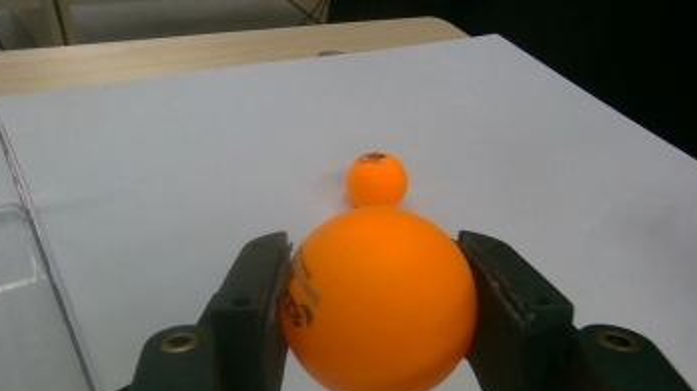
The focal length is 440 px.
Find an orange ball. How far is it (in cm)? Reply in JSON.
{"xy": [375, 183], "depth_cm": 26.9}
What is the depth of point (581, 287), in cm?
29.2
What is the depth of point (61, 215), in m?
0.240
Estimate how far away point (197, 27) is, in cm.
178.6
